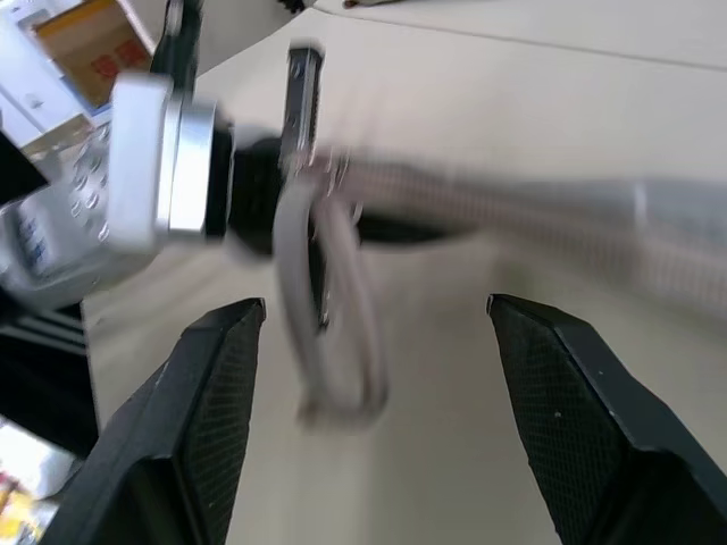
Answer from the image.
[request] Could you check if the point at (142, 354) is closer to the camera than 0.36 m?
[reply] Yes
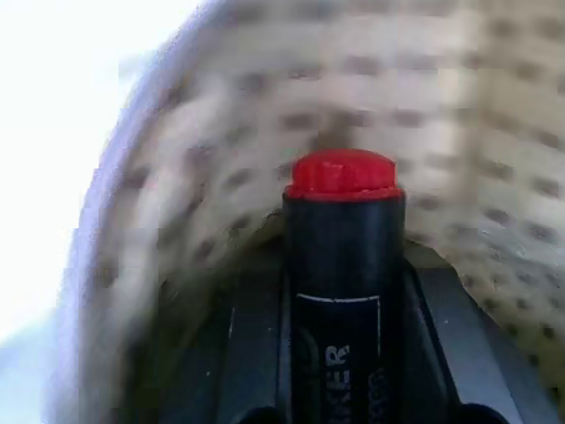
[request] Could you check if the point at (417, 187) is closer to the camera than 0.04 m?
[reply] No
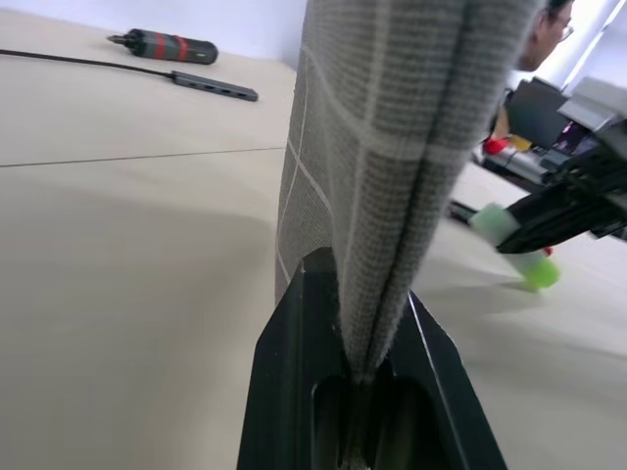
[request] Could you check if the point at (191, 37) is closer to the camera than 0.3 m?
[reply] No
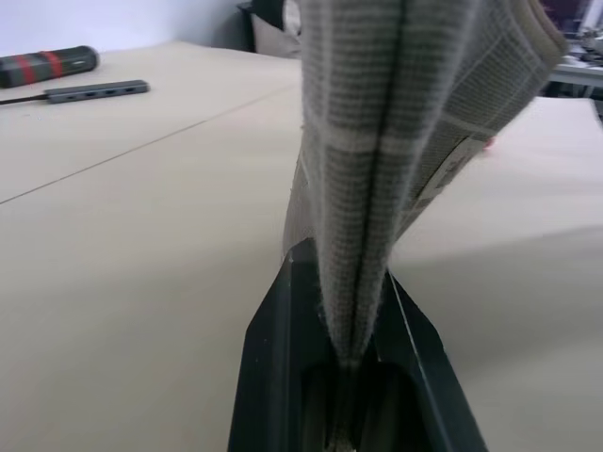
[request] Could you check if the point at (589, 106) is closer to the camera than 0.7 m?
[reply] Yes
